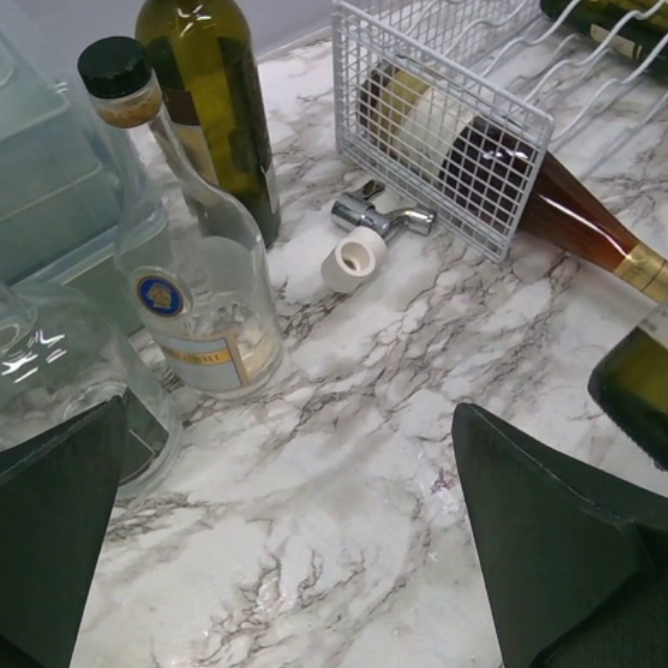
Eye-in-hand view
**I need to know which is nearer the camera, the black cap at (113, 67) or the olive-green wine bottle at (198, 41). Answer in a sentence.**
Of the black cap at (113, 67) and the olive-green wine bottle at (198, 41), the shallower in depth is the black cap.

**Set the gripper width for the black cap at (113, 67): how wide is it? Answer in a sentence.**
Width-wise, the black cap at (113, 67) comes in at 2.7 centimetres.

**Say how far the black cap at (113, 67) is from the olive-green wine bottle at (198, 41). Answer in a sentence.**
The black cap at (113, 67) and the olive-green wine bottle at (198, 41) sit about 13.3 centimetres from each other.

